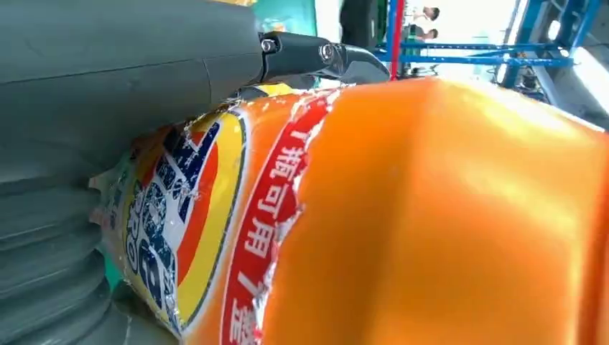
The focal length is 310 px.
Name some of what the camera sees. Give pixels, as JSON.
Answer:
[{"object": "bottle", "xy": [430, 216]}]

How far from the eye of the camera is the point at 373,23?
1.244 meters
